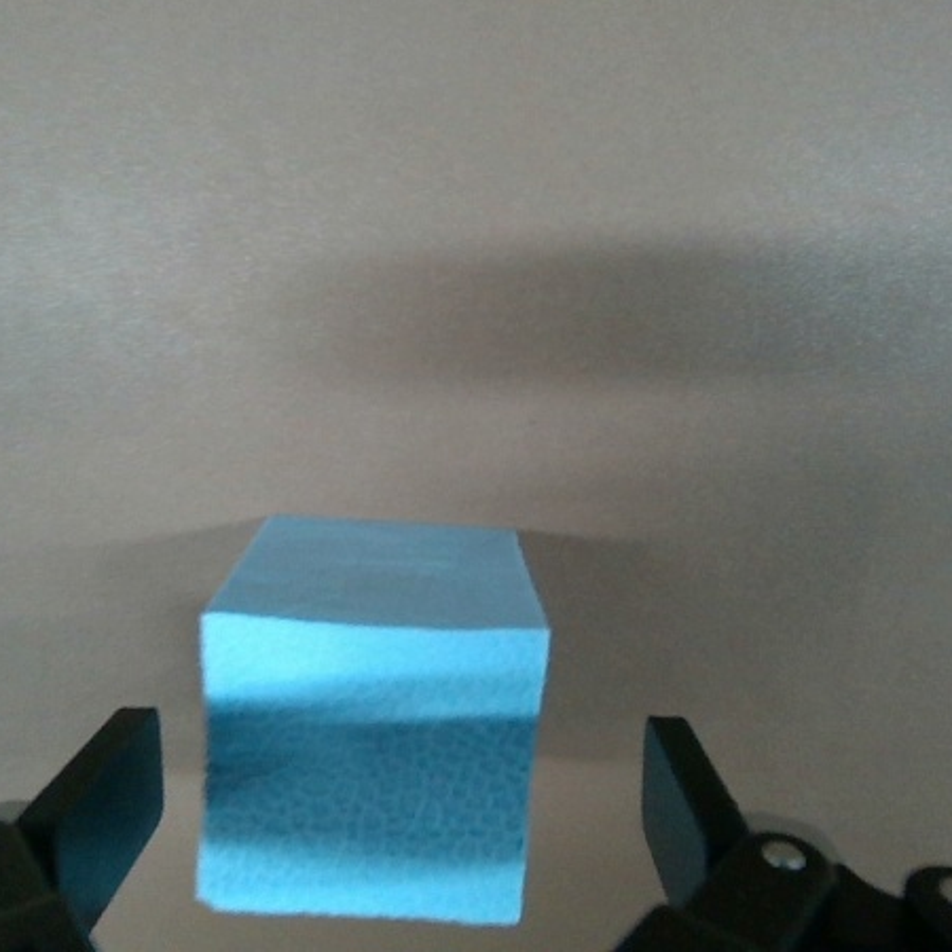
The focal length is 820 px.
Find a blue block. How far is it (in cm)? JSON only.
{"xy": [375, 650], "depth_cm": 13.2}
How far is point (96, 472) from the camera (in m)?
0.191
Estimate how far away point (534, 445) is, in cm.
19.3
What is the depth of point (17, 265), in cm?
18.2
